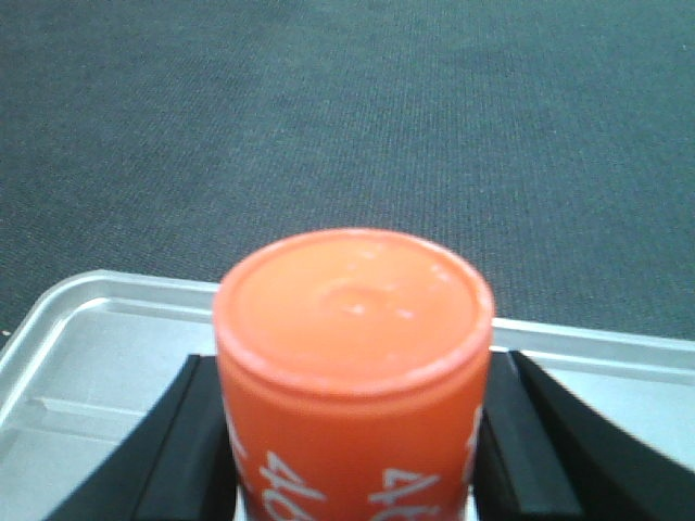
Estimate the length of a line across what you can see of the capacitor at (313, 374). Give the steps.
Real span ≈ 4.1 cm
Endpoints: (219, 374), (485, 374)
Span in pixels = 485 - 219 = 266 px
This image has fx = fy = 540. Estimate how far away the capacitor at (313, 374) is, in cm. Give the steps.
Distance = focal length × real span / span in pixels = 540 × 4.1 / 266 = 8.3 cm
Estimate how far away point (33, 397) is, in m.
0.159
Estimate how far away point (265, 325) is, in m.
0.078
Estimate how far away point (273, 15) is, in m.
0.377
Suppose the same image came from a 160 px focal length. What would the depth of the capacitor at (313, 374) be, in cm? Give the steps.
Distance = focal length × real span / span in pixels = 160 × 4.1 / 266 = 2.5 cm
